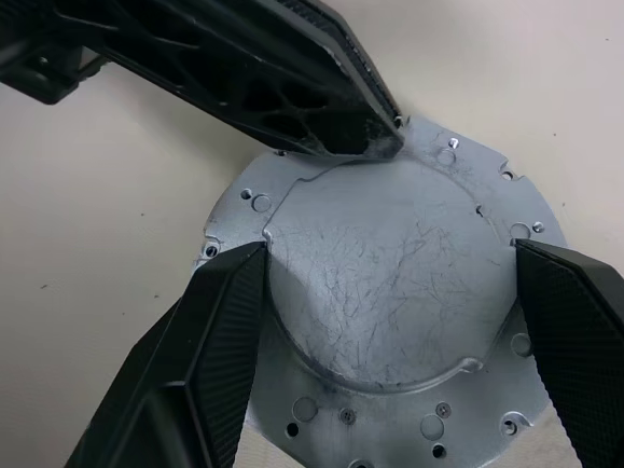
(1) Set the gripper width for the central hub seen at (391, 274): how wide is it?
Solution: That'd be about 0.055 m.
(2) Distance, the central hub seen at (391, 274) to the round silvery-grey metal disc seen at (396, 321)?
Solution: About 0.010 m apart.
